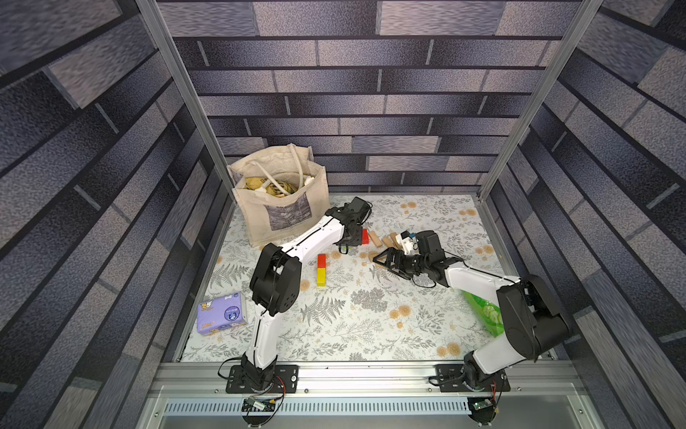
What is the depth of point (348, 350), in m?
0.810
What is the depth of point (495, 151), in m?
1.098
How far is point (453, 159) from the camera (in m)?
1.137
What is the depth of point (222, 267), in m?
0.995
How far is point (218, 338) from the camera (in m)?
0.832
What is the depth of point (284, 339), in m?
0.832
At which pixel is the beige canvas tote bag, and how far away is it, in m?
(278, 188), 0.910 m
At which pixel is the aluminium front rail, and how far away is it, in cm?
(350, 378), 77.1 cm
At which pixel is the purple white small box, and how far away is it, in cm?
(228, 311), 82.6 cm
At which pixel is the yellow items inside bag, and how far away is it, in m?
(251, 183), 0.923 m
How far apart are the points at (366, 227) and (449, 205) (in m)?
0.408
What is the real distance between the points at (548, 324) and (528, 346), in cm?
5.5
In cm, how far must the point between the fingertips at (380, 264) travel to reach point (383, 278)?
9.3
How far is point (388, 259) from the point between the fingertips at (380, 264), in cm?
10.2
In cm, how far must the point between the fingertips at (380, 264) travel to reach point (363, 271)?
11.2
